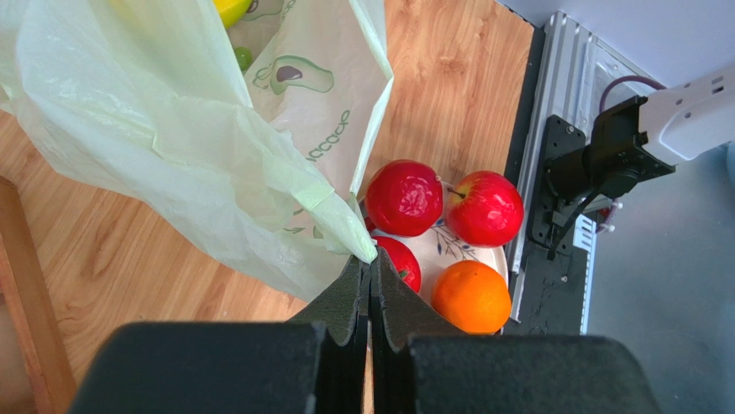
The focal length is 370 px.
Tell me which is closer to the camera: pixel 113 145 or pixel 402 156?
pixel 113 145

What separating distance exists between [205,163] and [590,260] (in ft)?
1.689

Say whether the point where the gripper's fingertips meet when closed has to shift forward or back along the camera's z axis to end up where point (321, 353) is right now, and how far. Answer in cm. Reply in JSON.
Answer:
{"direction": "back", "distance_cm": 11.3}

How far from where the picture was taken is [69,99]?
0.478 feet

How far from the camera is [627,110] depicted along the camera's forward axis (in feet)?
1.287

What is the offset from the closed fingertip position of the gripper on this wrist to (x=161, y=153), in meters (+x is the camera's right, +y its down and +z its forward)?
(-0.085, -0.042, 0.002)

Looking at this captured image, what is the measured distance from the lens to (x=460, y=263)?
1.205ft

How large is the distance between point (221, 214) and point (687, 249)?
28.35 inches

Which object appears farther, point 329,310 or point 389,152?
point 389,152

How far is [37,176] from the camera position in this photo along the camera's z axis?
299mm

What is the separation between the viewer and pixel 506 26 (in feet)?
1.831

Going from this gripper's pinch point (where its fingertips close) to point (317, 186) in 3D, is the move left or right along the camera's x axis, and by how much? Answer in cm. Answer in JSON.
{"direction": "left", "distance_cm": 2.0}

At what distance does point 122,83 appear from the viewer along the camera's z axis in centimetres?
15.3

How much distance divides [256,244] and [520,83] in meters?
0.512

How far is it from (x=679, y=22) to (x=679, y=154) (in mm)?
381

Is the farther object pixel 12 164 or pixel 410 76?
pixel 410 76

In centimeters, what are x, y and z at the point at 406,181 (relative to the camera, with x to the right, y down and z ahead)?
(3.1, -2.6, 33.9)

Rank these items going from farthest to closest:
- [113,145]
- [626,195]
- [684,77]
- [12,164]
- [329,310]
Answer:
[684,77]
[626,195]
[12,164]
[113,145]
[329,310]

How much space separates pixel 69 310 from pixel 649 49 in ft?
2.849

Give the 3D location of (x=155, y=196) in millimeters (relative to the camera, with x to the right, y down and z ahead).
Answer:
(-88, -6, 151)

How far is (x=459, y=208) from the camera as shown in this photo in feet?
1.265

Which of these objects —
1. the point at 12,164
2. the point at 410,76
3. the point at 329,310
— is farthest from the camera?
the point at 410,76

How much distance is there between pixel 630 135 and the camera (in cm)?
38.0

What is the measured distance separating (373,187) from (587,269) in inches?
13.35

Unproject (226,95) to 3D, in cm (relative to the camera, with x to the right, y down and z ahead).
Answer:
(-6.2, -4.9, 15.7)

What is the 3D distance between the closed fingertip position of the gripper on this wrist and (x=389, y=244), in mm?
179

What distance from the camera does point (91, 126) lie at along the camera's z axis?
0.147 metres
